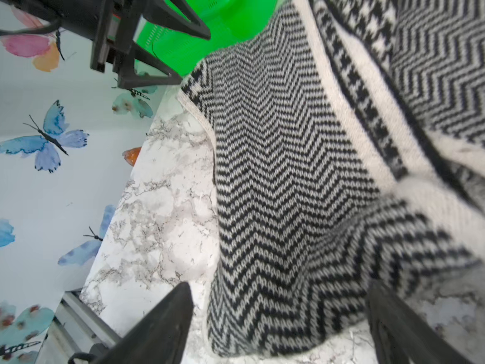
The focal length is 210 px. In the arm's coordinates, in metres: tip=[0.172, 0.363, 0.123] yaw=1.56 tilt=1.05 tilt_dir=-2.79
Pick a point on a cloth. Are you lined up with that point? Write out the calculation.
Cloth: at (344, 202)
Going straight down, the gripper lands at: (344, 294)
Offset right in the picture ~ 0.016 m
Offset up in the picture ~ 0.069 m
Picture right, in the arm's axes = (cos(yaw), sin(yaw)) = (cos(1.56), sin(1.56)) = (0.011, 1.000)
Picture up, in the arm's axes = (-sin(yaw), cos(yaw)) = (-1.000, 0.011)
Move = offset right * picture right + offset up * picture up = 0.016 * (0.011, 1.000) + 0.069 * (-1.000, 0.011) = (-0.069, 0.017) m
New position = tip + move = (0.172, 0.363) + (-0.069, 0.017) = (0.103, 0.380) m
Distance to move = sqrt((-0.069)**2 + 0.017**2) = 0.071 m
Lined up (within 0.02 m)? 0.071 >= 0.02, so no
